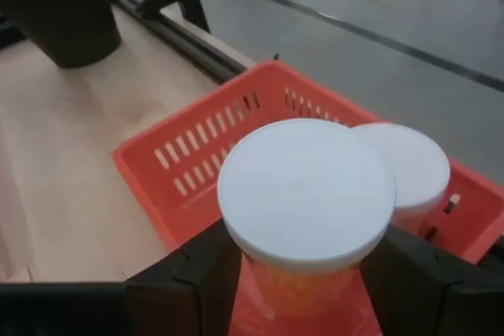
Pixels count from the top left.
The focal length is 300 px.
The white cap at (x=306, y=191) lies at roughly 3 inches from the camera.
